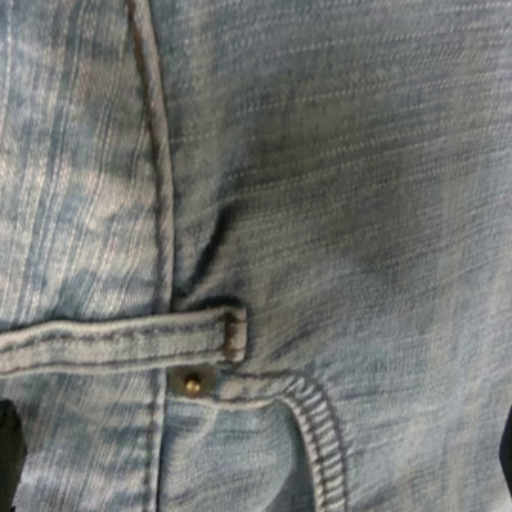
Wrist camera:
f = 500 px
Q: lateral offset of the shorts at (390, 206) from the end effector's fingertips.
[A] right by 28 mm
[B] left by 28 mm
[A]
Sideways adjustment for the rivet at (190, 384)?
left by 16 mm
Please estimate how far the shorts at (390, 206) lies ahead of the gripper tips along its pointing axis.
30 mm
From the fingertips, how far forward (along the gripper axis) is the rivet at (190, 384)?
18 mm
